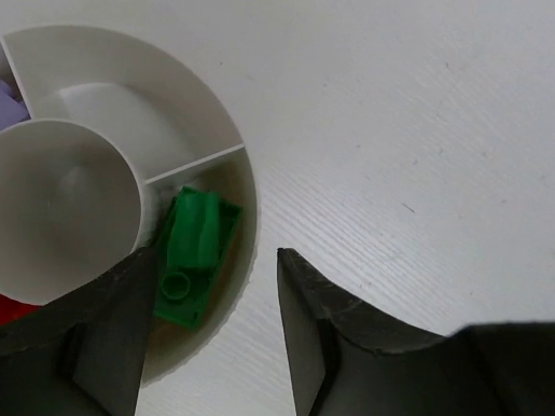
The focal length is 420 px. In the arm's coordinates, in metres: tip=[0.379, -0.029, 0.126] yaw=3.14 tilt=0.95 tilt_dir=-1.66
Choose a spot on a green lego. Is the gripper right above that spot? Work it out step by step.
Green lego: pixel (185, 286)
Going straight down, the gripper lands at: (206, 251)
Offset right in the picture ≈ -0.010 m
Offset up in the picture ≈ -0.015 m
Picture right, in the arm's axes = (cos(yaw), sin(yaw)) = (cos(3.14), sin(3.14)) = (-1.000, 0.002)
Picture up, in the arm's axes = (-sin(yaw), cos(yaw)) = (-0.002, -1.000)
Move = offset right * picture right + offset up * picture up = -0.010 * (-1.000, 0.002) + (-0.015) * (-0.002, -1.000) = (0.010, 0.015) m
New position = tip + move = (0.379, -0.029) + (0.010, 0.015) = (0.389, -0.014) m
Length of the move = sqrt(0.010^2 + 0.015^2) = 0.018 m
Lined up (within 0.02 m)? 0.018 < 0.02, so yes
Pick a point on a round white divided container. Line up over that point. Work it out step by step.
Round white divided container: pixel (121, 96)
Going straight down, the gripper lands at: (206, 251)
Offset right in the picture ≈ -0.044 m
Offset up in the picture ≈ 0.085 m
Picture right, in the arm's axes = (cos(yaw), sin(yaw)) = (cos(3.14), sin(3.14)) = (-1.000, 0.002)
Picture up, in the arm's axes = (-sin(yaw), cos(yaw)) = (-0.002, -1.000)
Move = offset right * picture right + offset up * picture up = -0.044 * (-1.000, 0.002) + 0.085 * (-0.002, -1.000) = (0.044, -0.085) m
New position = tip + move = (0.379, -0.029) + (0.044, -0.085) = (0.423, -0.114) m
Length of the move = sqrt(0.044^2 + (-0.085)^2) = 0.096 m
Already lined up (within 0.02 m)? 0.096 >= 0.02, so no
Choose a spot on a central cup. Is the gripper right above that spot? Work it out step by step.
Central cup: pixel (53, 207)
Going straight down, the gripper lands at: (206, 251)
Offset right in the picture ≈ -0.079 m
Offset up in the picture ≈ 0.023 m
Picture right, in the arm's axes = (cos(yaw), sin(yaw)) = (cos(3.14), sin(3.14)) = (-1.000, 0.002)
Picture up, in the arm's axes = (-sin(yaw), cos(yaw)) = (-0.002, -1.000)
Move = offset right * picture right + offset up * picture up = -0.079 * (-1.000, 0.002) + 0.023 * (-0.002, -1.000) = (0.079, -0.023) m
New position = tip + move = (0.379, -0.029) + (0.079, -0.023) = (0.458, -0.052) m
Length of the move = sqrt(0.079^2 + (-0.023)^2) = 0.082 m
Lined up (within 0.02 m)? 0.082 >= 0.02, so no
